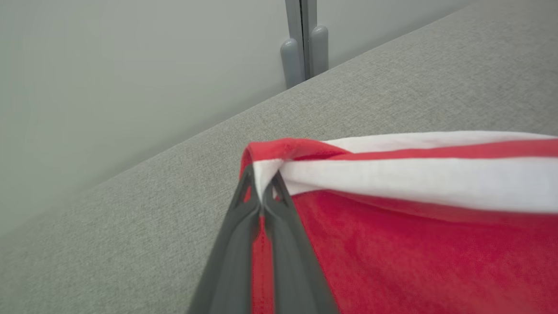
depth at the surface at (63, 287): 16.5 centimetres
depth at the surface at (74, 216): 20.1 centimetres
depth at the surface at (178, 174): 20.1 centimetres
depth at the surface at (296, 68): 52.0 centimetres
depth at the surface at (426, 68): 20.8 centimetres
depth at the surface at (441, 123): 17.3 centimetres
